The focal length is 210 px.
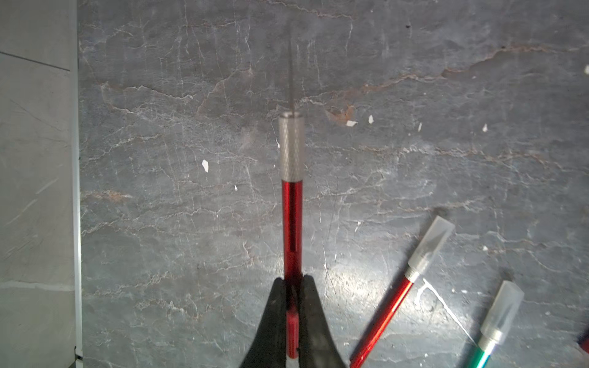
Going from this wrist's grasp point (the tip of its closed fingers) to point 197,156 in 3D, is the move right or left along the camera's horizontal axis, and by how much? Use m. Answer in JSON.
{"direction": "left", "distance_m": 0.087}

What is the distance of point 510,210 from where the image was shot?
5.52 inches

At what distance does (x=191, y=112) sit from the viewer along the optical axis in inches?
7.11

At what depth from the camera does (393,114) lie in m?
0.147

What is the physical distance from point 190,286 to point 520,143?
0.290m

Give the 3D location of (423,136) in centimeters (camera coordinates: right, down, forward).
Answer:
(9.1, -2.6, 14.5)

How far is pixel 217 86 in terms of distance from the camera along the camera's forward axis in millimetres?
172

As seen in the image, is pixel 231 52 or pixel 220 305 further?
pixel 220 305

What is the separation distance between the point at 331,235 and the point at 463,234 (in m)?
0.093

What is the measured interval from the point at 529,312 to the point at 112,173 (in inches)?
14.53

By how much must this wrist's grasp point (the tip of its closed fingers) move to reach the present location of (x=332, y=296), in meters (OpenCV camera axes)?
(0.033, 0.046, 0.082)

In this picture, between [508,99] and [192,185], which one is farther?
[192,185]

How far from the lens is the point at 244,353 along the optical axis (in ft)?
0.674

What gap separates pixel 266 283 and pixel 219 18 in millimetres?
213

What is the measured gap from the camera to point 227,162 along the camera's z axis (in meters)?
0.180

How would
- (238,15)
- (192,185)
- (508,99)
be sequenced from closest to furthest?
1. (508,99)
2. (238,15)
3. (192,185)

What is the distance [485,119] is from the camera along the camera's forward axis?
13.6 cm

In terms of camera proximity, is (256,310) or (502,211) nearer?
(502,211)

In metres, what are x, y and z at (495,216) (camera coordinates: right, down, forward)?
(0.139, 0.026, 0.143)

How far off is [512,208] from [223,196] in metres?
0.216

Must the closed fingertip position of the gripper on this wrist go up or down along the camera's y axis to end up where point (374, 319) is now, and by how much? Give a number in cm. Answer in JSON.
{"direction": "down", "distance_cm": 6.1}

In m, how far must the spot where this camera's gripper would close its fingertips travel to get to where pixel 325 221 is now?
0.079

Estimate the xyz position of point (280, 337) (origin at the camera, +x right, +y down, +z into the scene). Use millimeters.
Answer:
(-4, 46, 63)

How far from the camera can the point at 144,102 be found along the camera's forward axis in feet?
0.621

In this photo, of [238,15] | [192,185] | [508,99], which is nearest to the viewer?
[508,99]

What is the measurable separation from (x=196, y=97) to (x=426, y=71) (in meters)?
0.177

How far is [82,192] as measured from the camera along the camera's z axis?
0.728 ft
